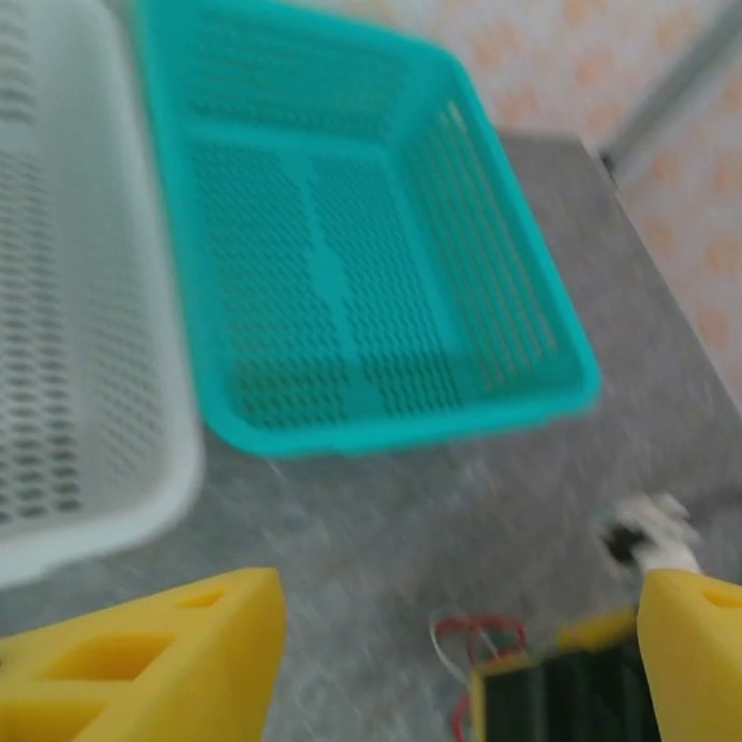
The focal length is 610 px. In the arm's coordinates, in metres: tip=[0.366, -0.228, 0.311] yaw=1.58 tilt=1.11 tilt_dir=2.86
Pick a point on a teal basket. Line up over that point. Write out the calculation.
Teal basket: at (399, 425)
Where the gripper would land: (184, 712)
Gap right in the picture ~ 0.065 m
Gap up in the picture ~ 0.131 m
Picture right, in the arm's axes = (cos(yaw), sin(yaw)) = (cos(1.58), sin(1.58)) = (-0.009, 1.000)
Picture up, in the arm's axes = (-sin(yaw), cos(yaw)) = (-1.000, -0.009)
Move = gap right * picture right + gap up * picture up = 0.065 * (-0.009, 1.000) + 0.131 * (-1.000, -0.009) = (-0.132, 0.064) m
New position = tip + move = (0.366, -0.228) + (-0.132, 0.064) = (0.234, -0.164) m
Distance to move = sqrt((-0.132)**2 + 0.064**2) = 0.147 m
Lined up to begin with (within 0.02 m)? 0.147 >= 0.02, so no
